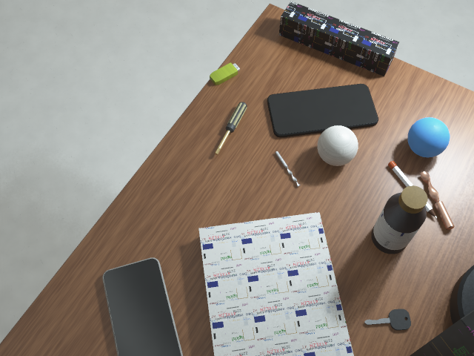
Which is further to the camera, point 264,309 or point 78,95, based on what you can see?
point 78,95

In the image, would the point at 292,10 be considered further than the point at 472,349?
Yes

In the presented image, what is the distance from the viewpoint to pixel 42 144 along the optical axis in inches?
68.92

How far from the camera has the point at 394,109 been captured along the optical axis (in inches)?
33.14

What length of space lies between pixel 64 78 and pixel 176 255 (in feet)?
4.366

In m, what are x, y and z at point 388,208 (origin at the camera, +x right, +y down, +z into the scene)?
(0.183, 0.037, 0.665)

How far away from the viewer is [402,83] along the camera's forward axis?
865mm

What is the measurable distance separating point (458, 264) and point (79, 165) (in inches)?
49.94

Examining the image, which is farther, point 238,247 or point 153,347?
point 238,247

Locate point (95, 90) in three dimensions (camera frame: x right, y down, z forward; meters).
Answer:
(-0.474, -0.292, 1.851)

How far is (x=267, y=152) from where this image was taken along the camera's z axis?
80.5 cm

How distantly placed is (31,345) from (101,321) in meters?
0.088

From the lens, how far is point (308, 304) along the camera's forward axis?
0.676 meters

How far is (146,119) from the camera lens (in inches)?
70.67

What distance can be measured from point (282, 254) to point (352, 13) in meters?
1.529

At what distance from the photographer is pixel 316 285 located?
0.687m

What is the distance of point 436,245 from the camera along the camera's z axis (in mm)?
736
